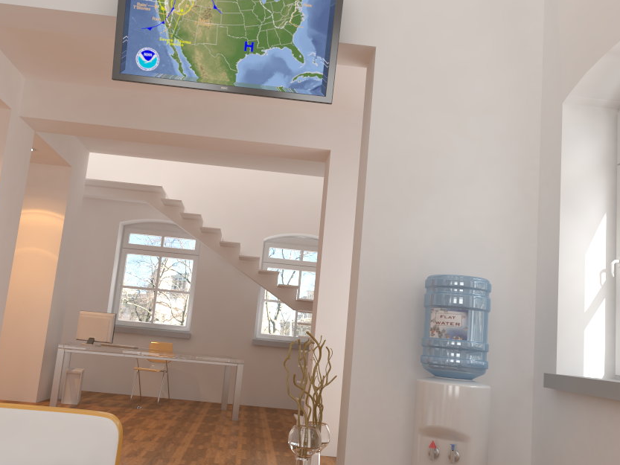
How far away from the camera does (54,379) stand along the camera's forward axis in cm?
770

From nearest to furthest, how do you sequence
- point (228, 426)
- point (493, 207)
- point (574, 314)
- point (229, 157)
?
point (574, 314) < point (493, 207) < point (228, 426) < point (229, 157)

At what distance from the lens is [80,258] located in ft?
33.5

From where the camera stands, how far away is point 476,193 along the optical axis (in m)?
4.24

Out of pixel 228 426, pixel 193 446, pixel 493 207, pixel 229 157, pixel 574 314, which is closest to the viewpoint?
pixel 574 314

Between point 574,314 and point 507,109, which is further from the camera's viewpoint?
point 507,109

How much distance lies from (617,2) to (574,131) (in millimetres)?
796

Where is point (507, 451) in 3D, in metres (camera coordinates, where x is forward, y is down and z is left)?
(4.01, 1.31, -1.19)

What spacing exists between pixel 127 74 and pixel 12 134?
9.60ft

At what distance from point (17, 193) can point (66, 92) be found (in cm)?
115

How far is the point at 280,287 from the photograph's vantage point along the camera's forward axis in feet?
31.9

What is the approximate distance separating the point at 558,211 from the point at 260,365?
22.9ft

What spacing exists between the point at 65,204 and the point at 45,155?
2.34 feet

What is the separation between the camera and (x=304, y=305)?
9753 millimetres

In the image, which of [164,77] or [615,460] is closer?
[615,460]

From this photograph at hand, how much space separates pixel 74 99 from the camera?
6.59 m

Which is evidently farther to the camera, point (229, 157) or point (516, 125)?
point (229, 157)

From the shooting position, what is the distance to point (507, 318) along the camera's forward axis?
4.14m

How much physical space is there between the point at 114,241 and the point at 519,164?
7491mm

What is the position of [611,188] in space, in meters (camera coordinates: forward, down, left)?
(4.00, -0.26, -1.80)

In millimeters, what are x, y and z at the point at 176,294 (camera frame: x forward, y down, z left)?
(12337, 1159, 2501)

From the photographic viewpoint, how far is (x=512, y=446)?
4015mm

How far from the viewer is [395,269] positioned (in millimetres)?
4120
